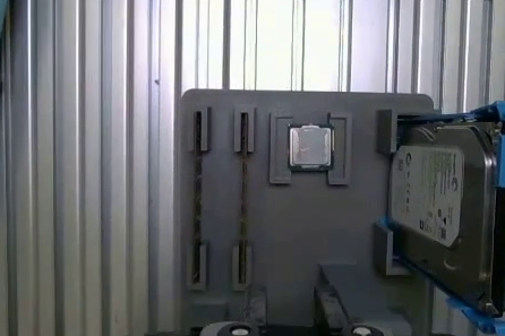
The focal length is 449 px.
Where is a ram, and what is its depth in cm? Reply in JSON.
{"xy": [244, 210], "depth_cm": 36.7}
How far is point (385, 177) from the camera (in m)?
0.37
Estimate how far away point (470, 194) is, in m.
0.24
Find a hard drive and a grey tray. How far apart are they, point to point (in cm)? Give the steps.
Hard drive: at (450, 206), depth ≈ 26.3 cm
Grey tray: at (348, 223), depth ≈ 37.1 cm
Difference in the image plane ≈ 4.6 cm
Depth difference = 37.1 − 26.3 = 10.8 cm
Total distance = √(difference in the image plane² + depth difference²) = √(4.6² + 10.8²) = 11.7 cm
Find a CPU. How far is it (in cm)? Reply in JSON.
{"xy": [309, 146], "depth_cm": 35.6}
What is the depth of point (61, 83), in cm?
36.8
